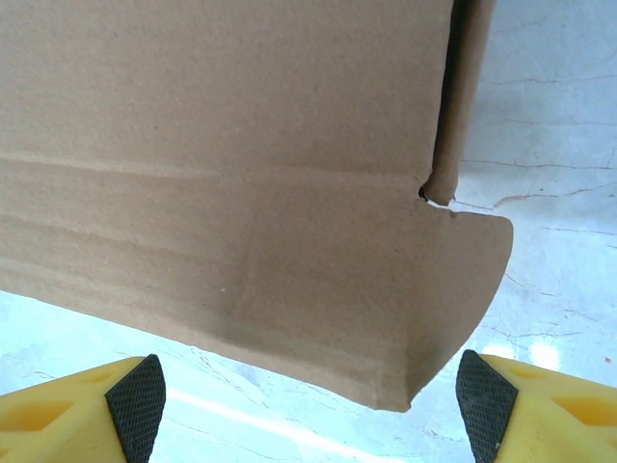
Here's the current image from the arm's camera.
The camera sees point (495, 414) at a depth of 75 millimeters.
The camera sees point (108, 431) at a depth of 70 millimeters.
The camera sees point (157, 440) at a depth of 240 millimeters.
The camera sees point (147, 340) at a depth of 221 millimeters.
The camera sees point (492, 121) at a depth of 127 millimeters.
The camera sees point (522, 405) at a depth of 66 millimeters.
The direct distance between point (157, 440) and point (495, 414) works out to 232 millimeters.
